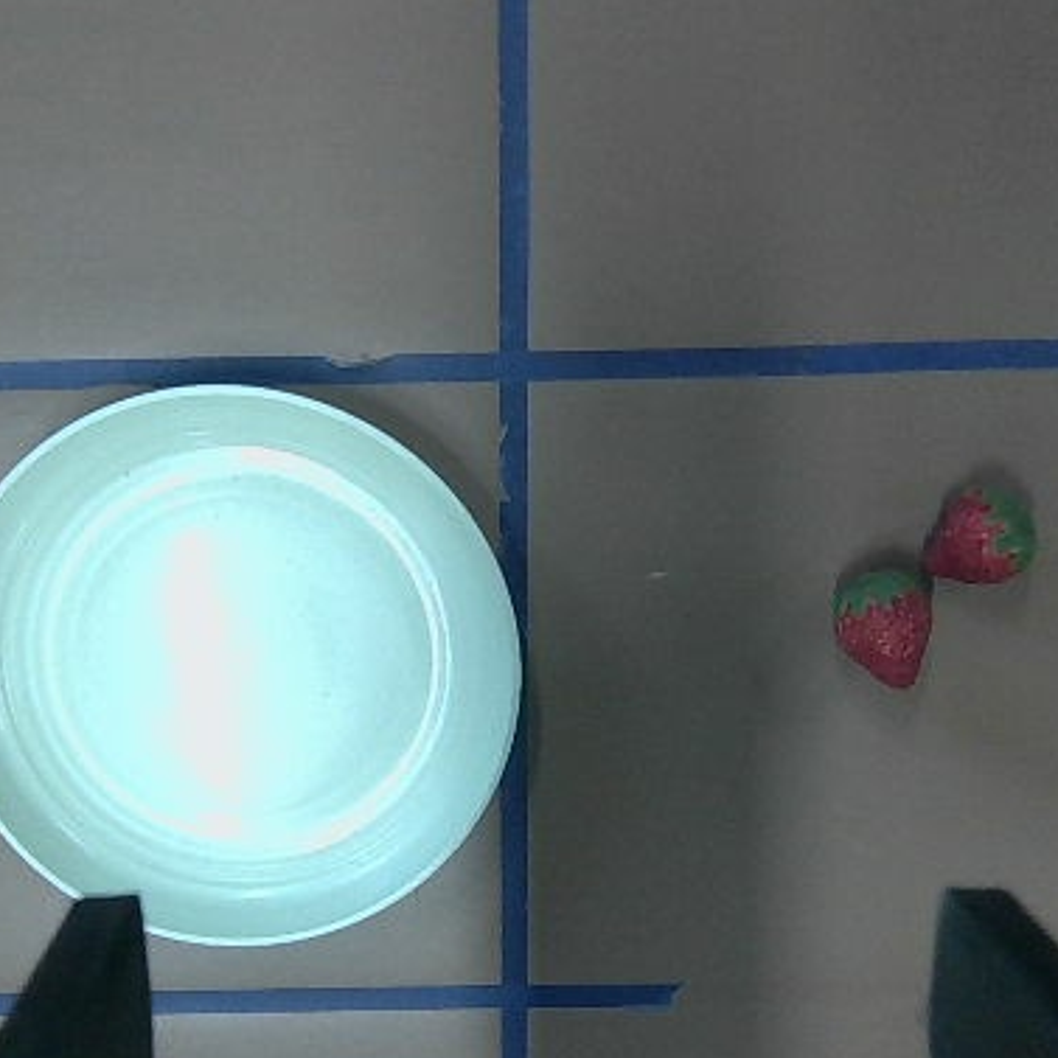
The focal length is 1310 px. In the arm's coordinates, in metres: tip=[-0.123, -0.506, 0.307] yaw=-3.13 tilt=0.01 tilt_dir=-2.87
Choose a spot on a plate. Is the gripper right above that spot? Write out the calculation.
Plate: at (231, 646)
Going straight down, the gripper lands at: (485, 555)
Error right in the picture ≈ -0.090 m
Error up in the picture ≈ -0.034 m
Picture right, in the arm's axes = (cos(yaw), sin(yaw)) = (cos(-3.13), sin(-3.13)) = (-1.000, -0.012)
Picture up, in the arm's axes = (-sin(yaw), cos(yaw)) = (0.012, -1.000)
Move = error right · picture right + error up · picture up = -0.090 · (-1.000, -0.012) + (-0.034) · (0.012, -1.000) = (0.090, 0.035) m
Target = tip + move = (-0.123, -0.506) + (0.090, 0.035) = (-0.033, -0.471) m
Length of the move = √(0.090² + 0.035²) = 0.097 m
Lined up (within 0.02 m)? 0.097 ≥ 0.02, so no
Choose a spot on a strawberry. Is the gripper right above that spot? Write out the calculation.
Strawberry: at (879, 610)
Going straight down, the gripper lands at: (485, 555)
Error right in the picture ≈ 0.131 m
Error up in the picture ≈ -0.021 m
Picture right, in the arm's axes = (cos(yaw), sin(yaw)) = (cos(-3.13), sin(-3.13)) = (-1.000, -0.012)
Picture up, in the arm's axes = (-sin(yaw), cos(yaw)) = (0.012, -1.000)
Move = error right · picture right + error up · picture up = 0.131 · (-1.000, -0.012) + (-0.021) · (0.012, -1.000) = (-0.131, 0.019) m
Target = tip + move = (-0.123, -0.506) + (-0.131, 0.019) = (-0.254, -0.487) m
Length of the move = √((-0.131)² + 0.019²) = 0.132 m
Lined up (within 0.02 m)? 0.132 ≥ 0.02, so no
